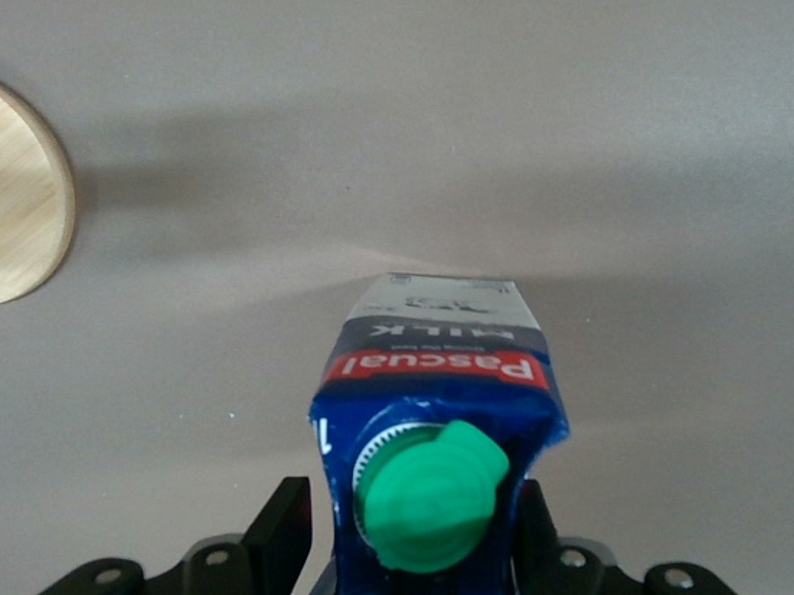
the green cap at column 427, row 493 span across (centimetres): 3.2
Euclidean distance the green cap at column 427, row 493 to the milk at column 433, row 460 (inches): 0.3
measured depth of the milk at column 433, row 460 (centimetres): 10.8
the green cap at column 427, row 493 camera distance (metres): 0.109
